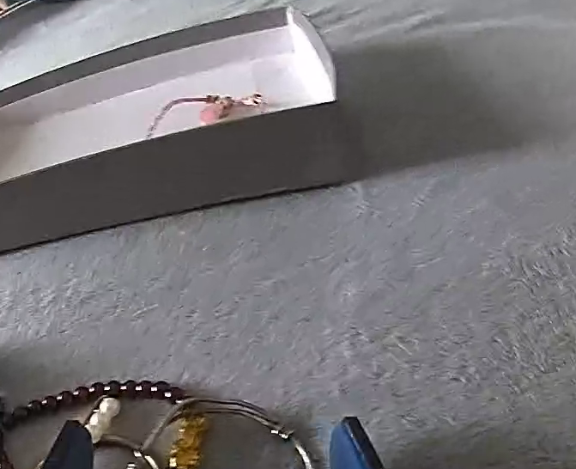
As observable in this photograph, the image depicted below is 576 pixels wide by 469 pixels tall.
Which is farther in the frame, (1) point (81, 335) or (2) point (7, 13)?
(2) point (7, 13)

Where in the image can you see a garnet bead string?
(119,393)

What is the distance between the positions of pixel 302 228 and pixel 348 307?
0.05 metres

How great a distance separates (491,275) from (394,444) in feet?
0.23

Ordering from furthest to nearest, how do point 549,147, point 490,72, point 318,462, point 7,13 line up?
point 7,13 → point 490,72 → point 549,147 → point 318,462

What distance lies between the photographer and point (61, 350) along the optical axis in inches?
6.87

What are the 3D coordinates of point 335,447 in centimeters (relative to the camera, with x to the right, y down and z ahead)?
(1.2, 4.8, 11.5)

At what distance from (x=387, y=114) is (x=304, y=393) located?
0.17m

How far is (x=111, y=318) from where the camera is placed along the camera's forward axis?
184mm

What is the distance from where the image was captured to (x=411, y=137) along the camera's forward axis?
0.25 metres

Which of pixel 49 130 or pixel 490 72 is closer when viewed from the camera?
pixel 490 72

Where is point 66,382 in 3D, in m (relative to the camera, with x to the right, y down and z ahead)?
(-0.074, 0.049, 0.162)

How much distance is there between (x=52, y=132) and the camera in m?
0.35

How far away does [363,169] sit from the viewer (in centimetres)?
23.2

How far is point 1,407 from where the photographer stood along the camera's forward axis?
0.506ft

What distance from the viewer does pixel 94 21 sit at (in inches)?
27.15

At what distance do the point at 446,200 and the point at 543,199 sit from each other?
41 mm

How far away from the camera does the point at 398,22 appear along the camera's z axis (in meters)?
0.41
